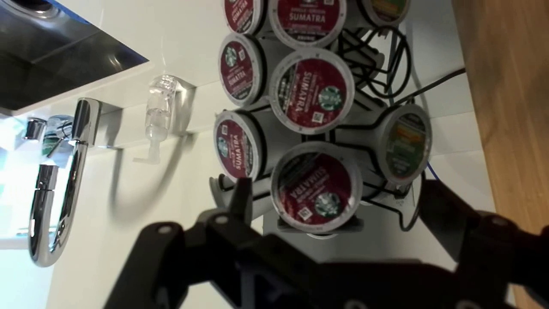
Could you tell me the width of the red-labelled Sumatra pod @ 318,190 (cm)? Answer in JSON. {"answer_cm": 4.8}
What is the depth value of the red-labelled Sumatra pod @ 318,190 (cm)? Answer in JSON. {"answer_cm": 16.8}
